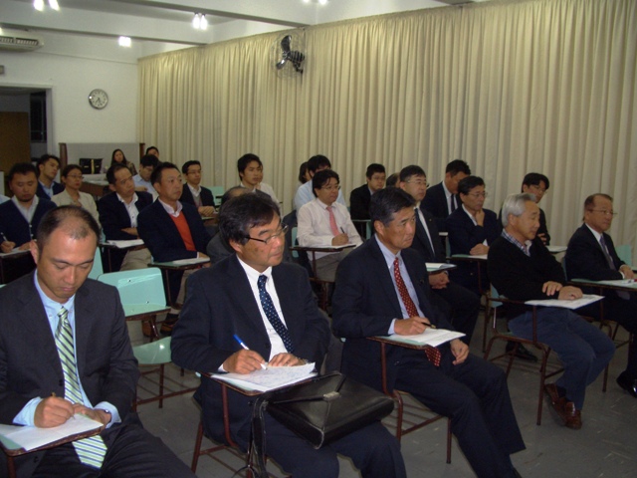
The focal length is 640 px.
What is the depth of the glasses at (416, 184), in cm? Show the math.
Edges: (405, 183), (427, 183)
True size ~ 14.5 cm
Size in pixels = 427 - 405 = 22 px
Distance from the camera = focal length * true size / size in pixels = 640 * 14.5 / 22 = 421.8 cm
